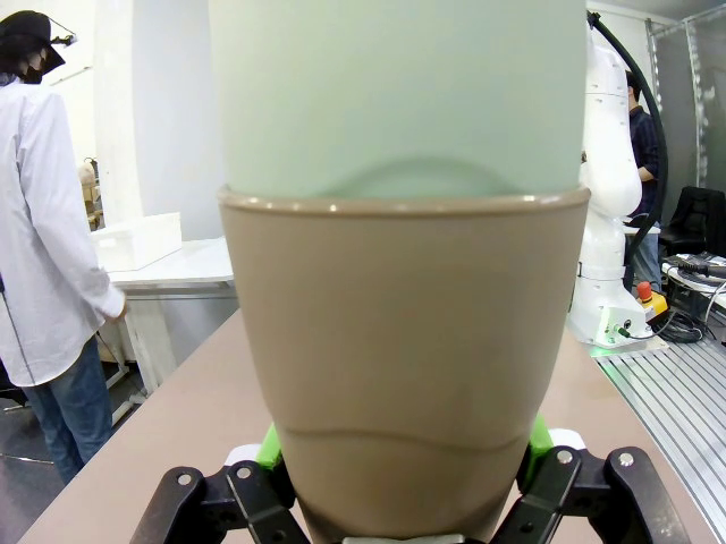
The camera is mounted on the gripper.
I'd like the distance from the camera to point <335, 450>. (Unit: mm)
78

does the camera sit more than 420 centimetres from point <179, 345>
No

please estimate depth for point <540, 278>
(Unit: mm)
63

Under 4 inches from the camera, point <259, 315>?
Yes

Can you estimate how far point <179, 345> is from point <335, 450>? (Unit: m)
2.206

